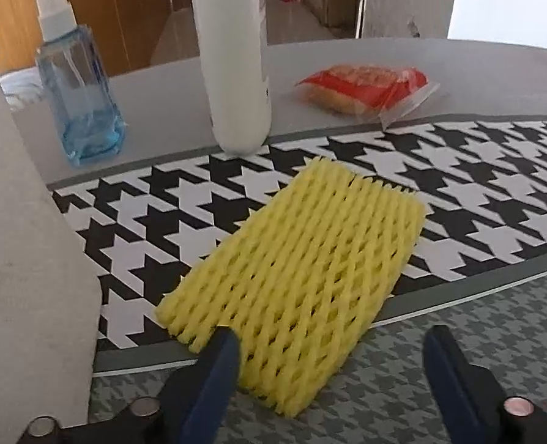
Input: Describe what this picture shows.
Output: A yellow mesh piece lies on a black-and-white patterned surface, with a blue spray bottle, a white cylindrical container and a red and clear packet behind it and dark gripper fingers at the bottom edge.
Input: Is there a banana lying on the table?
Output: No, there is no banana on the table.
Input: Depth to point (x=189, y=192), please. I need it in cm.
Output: 20.2
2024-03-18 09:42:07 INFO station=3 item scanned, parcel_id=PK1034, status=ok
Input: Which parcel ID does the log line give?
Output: The parcel ID is PK1034.
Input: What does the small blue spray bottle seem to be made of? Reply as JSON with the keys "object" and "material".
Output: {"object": "blue spray bottle", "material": "clear plastic"}
